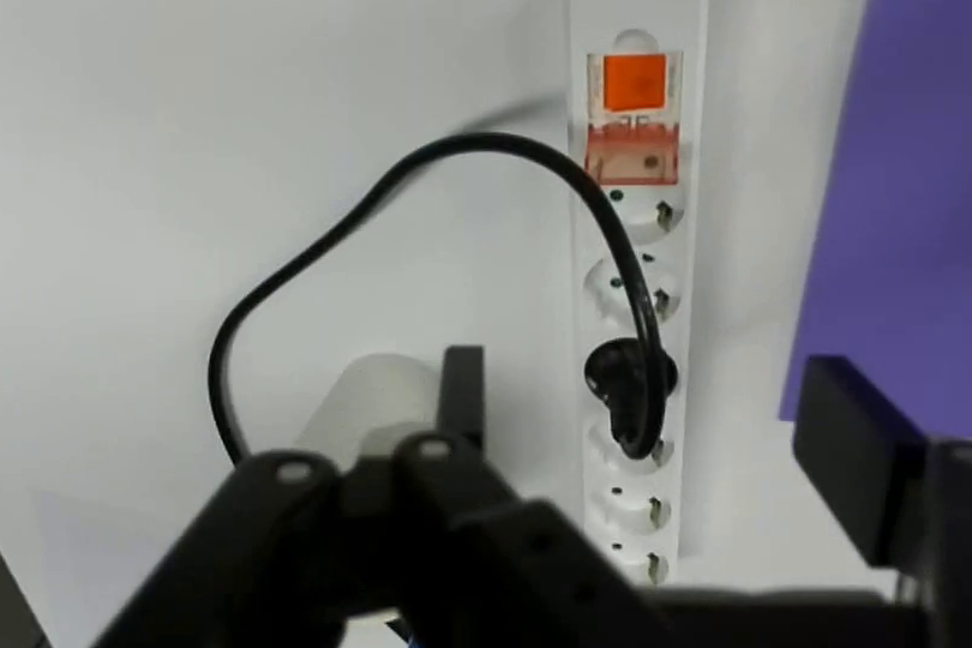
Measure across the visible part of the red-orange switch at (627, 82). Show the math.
Actual span ~ 2.2 cm
Edges: (603, 82), (666, 82)
Apparent span = 666 - 603 = 63 px
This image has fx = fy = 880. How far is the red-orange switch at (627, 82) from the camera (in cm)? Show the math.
Distance from the camera = focal length * actual span / apparent span = 880 * 2.2 / 63 = 30.7 cm
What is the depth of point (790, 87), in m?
0.340
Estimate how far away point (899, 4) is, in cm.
31.6
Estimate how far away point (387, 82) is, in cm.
36.6
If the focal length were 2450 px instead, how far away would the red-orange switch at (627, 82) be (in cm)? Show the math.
Distance from the camera = focal length * actual span / apparent span = 2450 * 2.2 / 63 = 85.6 cm
